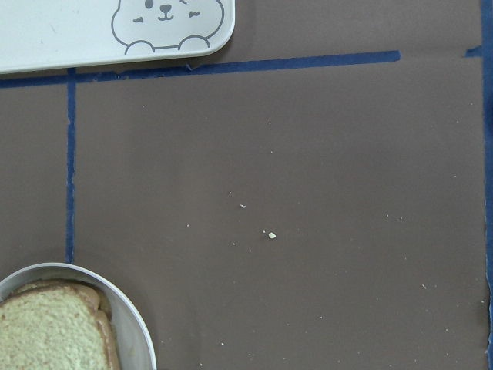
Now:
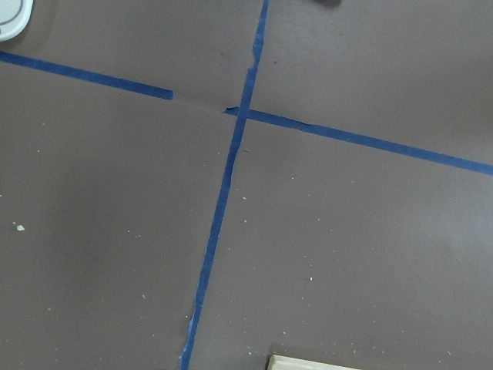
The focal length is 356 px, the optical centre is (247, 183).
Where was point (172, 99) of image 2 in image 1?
[399, 59]
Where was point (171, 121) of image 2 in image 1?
[405, 83]
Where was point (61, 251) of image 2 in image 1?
[318, 252]
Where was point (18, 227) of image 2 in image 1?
[270, 235]
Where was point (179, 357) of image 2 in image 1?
[485, 351]
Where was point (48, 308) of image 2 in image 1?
[320, 317]
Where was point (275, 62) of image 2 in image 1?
out of view
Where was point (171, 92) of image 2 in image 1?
[396, 52]
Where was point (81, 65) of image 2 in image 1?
[293, 53]
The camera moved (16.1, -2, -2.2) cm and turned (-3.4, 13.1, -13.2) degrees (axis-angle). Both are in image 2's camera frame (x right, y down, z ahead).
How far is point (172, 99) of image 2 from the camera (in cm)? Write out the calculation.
Match in image 1: (399, 59)
Lens distortion: small
Without the rotation = (399, 59) rotated by (3.4, -13.1, 13.2) degrees = (337, 72)
Shift in x = 337 − 172 = 165 px
Pixels from centre = 337 − 247 = 90 px
Depth = (focal length × move right − pixels from centre × move ahead) ÷ shift = (356 × 16.1 − 90 × (-2.2)) ÷ 165 = (5731.6 − (-198)) ÷ 165 = 5929.6 ÷ 165 = 35.9 cm
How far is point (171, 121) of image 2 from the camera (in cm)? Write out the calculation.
Match in image 1: (405, 83)
Lens distortion: small
Without the rotation = (405, 83) rotated by (3.4, -13.1, 13.2) degrees = (337, 96)
Shift in x = 337 − 171 = 166 px
Pixels from centre = 337 − 247 = 90 px
Depth = (focal length × move right − pixels from centre × move ahead) ÷ shift = (356 × 16.1 − 90 × (-2.2)) ÷ 166 = (5731.6 − (-198)) ÷ 166 = 5929.6 ÷ 166 = 35.7 cm
